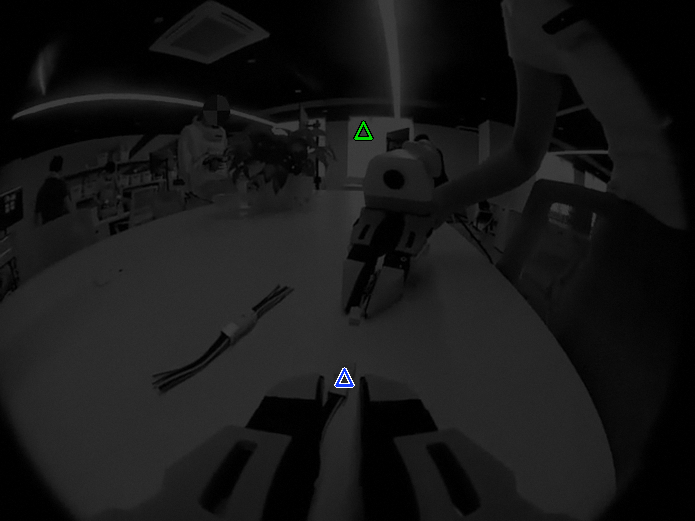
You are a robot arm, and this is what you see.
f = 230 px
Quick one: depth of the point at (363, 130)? 4864 mm
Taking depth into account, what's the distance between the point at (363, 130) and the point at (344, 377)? 5893 mm
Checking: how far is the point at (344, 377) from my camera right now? 123 mm
